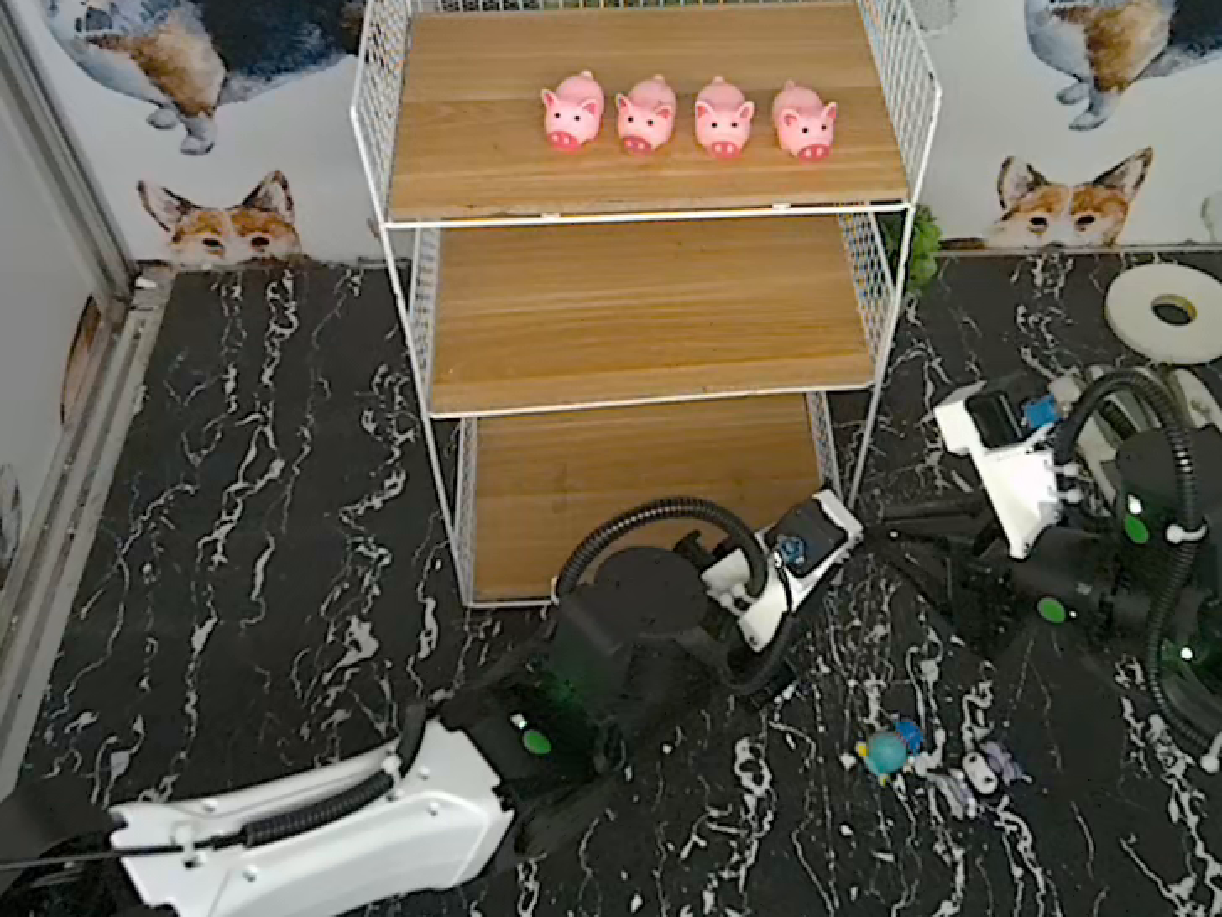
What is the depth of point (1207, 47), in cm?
110.4
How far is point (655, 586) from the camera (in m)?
0.616
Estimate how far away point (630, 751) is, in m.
0.645
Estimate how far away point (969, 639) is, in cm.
68.1
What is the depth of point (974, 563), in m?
0.662
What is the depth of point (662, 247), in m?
0.903
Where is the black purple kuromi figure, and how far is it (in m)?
(986, 771), 0.879 m
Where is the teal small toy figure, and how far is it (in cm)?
(885, 753), 89.9 cm
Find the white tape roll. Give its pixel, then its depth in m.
(1160, 308), 1.199 m
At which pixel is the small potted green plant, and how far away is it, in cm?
(927, 234), 105.3 cm
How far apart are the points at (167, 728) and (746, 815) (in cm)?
43.4
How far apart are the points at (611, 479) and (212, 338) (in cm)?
42.7
